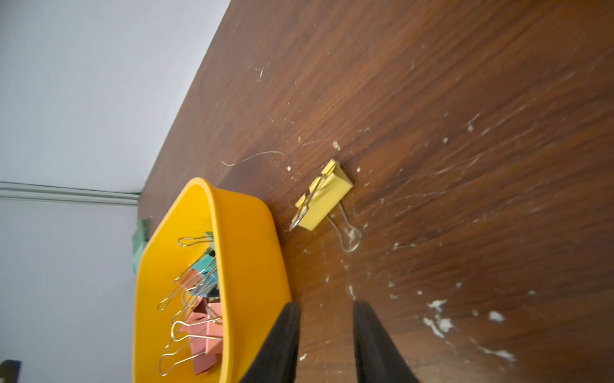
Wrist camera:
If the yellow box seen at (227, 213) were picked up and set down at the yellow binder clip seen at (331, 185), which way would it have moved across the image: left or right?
right
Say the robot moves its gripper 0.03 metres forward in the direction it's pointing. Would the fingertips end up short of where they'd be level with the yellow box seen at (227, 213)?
yes
